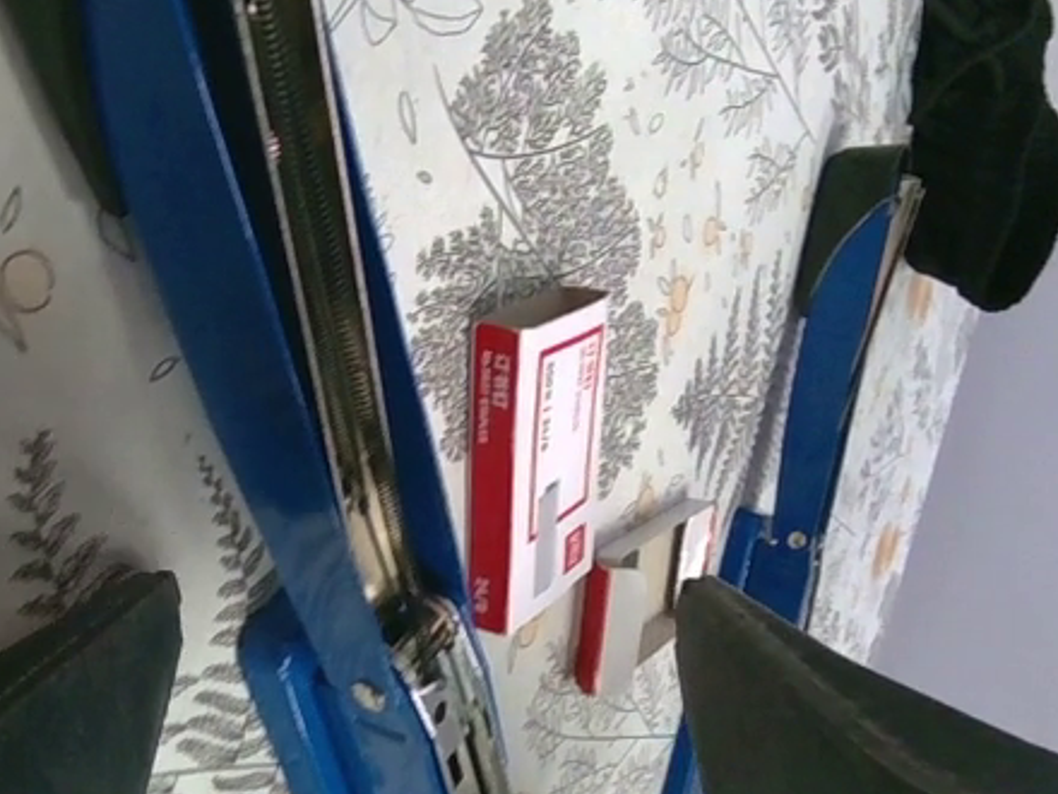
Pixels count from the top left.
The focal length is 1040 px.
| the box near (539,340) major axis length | 0.070 m |
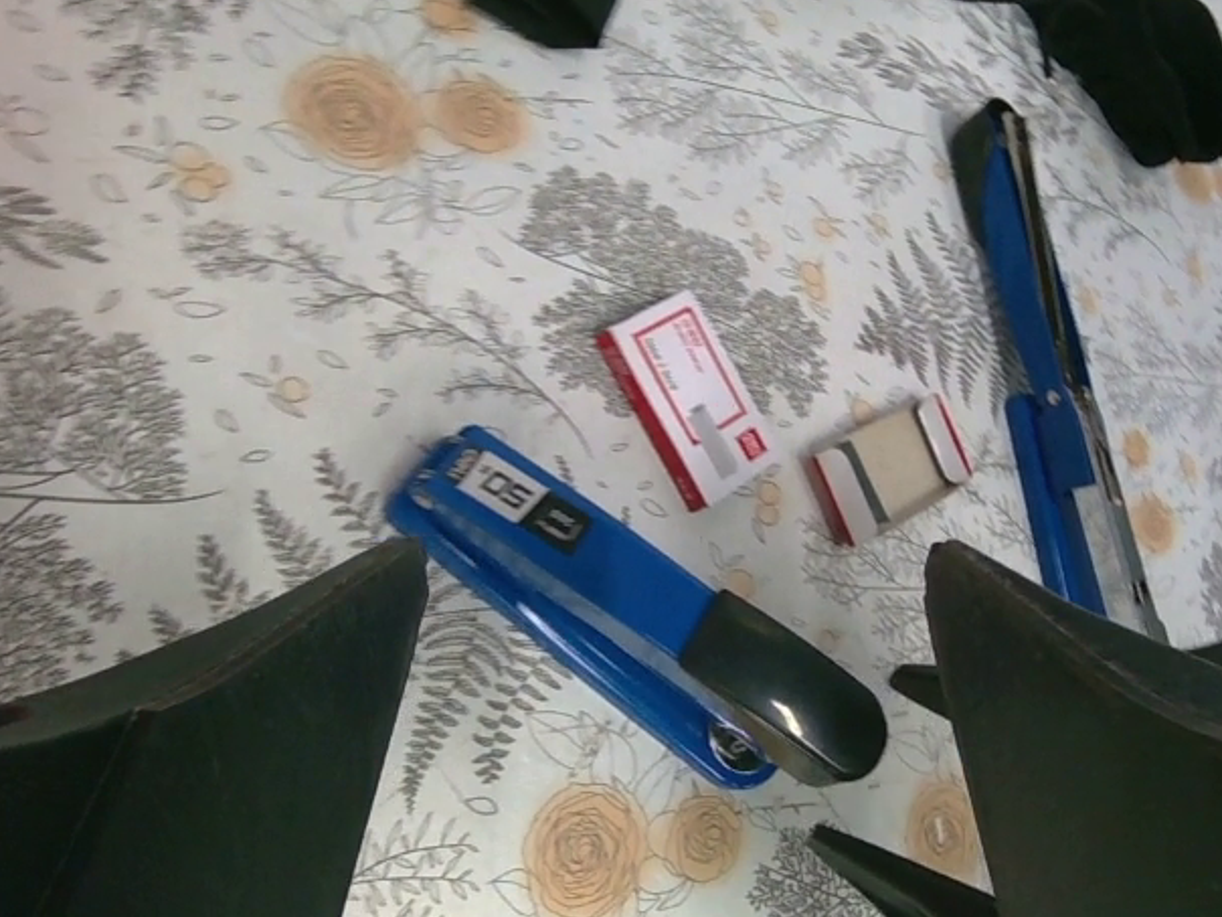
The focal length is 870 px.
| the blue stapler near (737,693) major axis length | 0.143 m |
